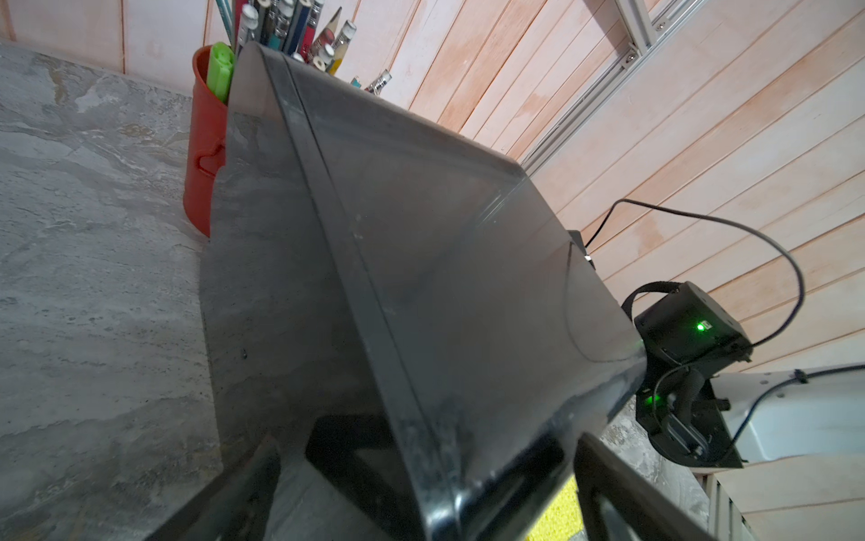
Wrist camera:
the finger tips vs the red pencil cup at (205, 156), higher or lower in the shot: Lower.
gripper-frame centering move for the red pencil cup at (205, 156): 148 mm to the left, 64 mm up.
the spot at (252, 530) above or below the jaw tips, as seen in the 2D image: Below.
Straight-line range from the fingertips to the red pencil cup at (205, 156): 224 mm.
